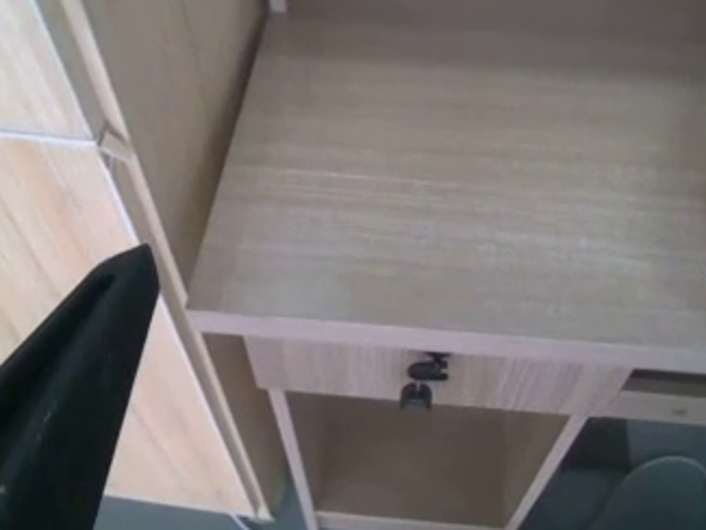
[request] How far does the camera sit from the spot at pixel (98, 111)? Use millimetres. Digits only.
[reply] 421
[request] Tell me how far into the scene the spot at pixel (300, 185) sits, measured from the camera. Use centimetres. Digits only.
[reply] 55.0
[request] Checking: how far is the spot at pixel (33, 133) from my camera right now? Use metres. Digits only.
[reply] 0.427
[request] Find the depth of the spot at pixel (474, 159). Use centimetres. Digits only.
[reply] 56.7
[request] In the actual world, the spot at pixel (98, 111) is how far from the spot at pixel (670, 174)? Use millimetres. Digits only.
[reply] 418
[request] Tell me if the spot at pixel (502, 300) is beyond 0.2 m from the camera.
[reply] yes
